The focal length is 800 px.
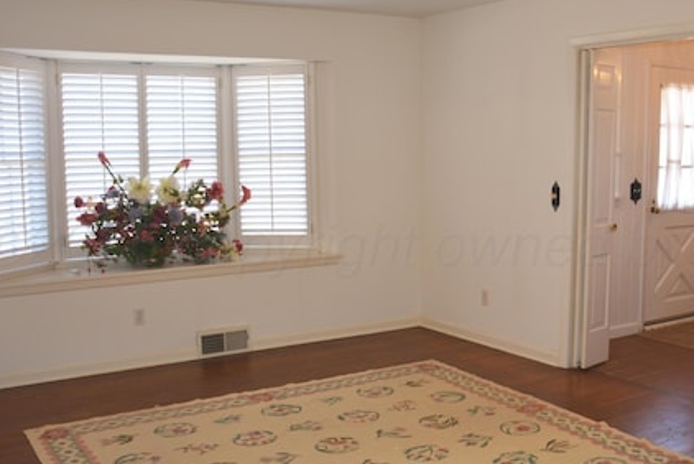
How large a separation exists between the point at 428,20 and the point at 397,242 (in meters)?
1.83

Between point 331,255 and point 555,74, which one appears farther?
point 331,255

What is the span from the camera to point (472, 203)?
20.2 ft

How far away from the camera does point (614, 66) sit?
5.39 m

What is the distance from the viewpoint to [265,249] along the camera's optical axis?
644cm

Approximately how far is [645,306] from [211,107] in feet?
12.7

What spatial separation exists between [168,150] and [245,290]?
47.5 inches

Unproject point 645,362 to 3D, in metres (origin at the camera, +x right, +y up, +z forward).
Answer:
(2.11, -0.92, 5.49)

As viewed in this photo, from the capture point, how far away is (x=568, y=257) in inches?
210

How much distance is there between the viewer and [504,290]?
19.3ft

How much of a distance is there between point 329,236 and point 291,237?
0.99 feet

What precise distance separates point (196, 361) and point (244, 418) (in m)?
1.37

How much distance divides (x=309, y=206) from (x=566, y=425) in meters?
2.90

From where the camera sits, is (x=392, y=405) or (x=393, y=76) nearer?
(x=392, y=405)

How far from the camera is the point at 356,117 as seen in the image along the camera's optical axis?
20.9 feet

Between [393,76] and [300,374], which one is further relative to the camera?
[393,76]

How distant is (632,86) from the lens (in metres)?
6.08

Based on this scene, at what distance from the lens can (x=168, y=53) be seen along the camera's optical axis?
565 centimetres

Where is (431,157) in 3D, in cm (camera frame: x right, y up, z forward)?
(70, 62, 658)

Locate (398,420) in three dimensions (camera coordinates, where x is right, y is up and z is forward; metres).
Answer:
(0.29, -1.05, 4.42)

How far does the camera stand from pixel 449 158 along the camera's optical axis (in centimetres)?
638
